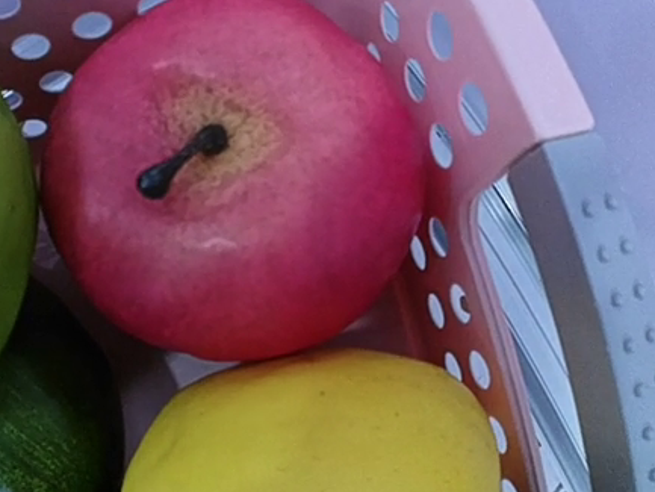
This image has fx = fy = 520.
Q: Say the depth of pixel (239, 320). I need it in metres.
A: 0.08 metres.
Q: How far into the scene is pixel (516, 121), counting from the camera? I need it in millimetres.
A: 70 millimetres.
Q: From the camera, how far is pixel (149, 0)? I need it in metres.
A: 0.09 metres.
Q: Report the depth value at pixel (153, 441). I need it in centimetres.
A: 8 centimetres.
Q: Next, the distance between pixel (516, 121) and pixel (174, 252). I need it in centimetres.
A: 5 centimetres.
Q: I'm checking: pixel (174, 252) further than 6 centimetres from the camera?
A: Yes.
